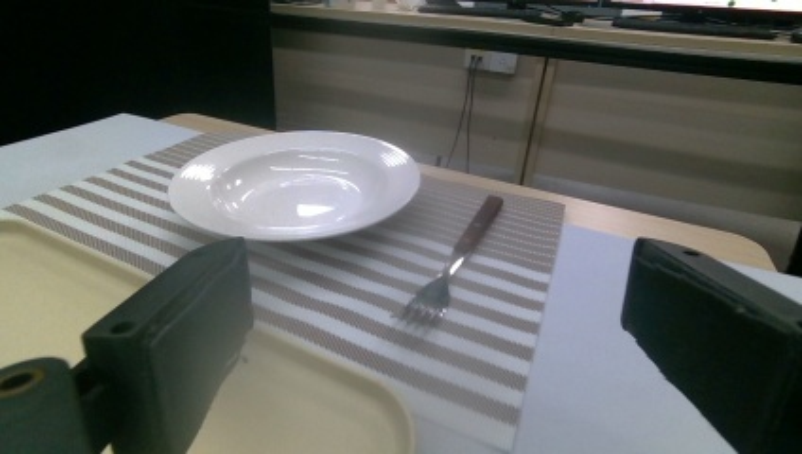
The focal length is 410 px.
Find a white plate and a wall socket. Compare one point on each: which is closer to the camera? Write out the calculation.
White plate: pixel (294, 182), depth ≈ 40.6 cm
Wall socket: pixel (492, 61), depth ≈ 133.9 cm
Compare the depths: 40.6 < 133.9
Closer: white plate
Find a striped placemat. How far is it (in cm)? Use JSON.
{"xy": [492, 331], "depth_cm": 25.6}
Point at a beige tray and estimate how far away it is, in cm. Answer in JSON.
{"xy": [57, 284], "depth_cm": 27.5}
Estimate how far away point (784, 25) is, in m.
1.270
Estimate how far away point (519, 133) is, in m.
1.448
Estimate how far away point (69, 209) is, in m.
0.365
